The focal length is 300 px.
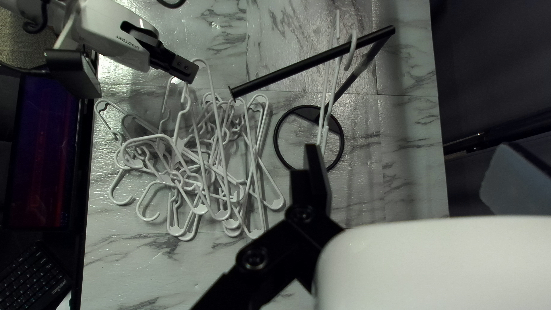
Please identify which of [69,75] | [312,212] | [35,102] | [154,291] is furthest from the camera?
[35,102]

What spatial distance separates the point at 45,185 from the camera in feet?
1.98

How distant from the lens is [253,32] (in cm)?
70.4

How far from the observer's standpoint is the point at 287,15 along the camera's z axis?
724mm

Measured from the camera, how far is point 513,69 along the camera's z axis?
2.204ft

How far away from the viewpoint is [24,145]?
627mm

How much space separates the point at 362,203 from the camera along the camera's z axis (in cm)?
67.6

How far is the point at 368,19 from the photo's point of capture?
752mm

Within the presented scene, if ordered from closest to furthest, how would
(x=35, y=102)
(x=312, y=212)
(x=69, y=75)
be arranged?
1. (x=312, y=212)
2. (x=69, y=75)
3. (x=35, y=102)

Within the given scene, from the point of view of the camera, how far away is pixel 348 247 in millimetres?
73

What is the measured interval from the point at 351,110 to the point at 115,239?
56.8cm

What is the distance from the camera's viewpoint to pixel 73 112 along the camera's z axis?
2.019 feet

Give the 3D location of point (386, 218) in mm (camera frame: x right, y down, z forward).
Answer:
(245, 135, 678)

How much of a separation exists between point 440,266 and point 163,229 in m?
0.61

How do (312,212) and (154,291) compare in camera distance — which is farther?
(154,291)

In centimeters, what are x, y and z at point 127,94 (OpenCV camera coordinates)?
(-31.2, -13.2, 63.6)

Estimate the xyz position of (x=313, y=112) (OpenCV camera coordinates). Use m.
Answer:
(0.084, -0.104, 0.691)

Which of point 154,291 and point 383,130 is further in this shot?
point 383,130

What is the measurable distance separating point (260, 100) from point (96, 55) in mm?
354

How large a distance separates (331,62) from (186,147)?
0.39 meters

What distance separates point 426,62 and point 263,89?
414 millimetres

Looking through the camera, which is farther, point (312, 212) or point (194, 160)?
point (194, 160)

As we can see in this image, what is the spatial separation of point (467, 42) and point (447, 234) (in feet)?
2.98
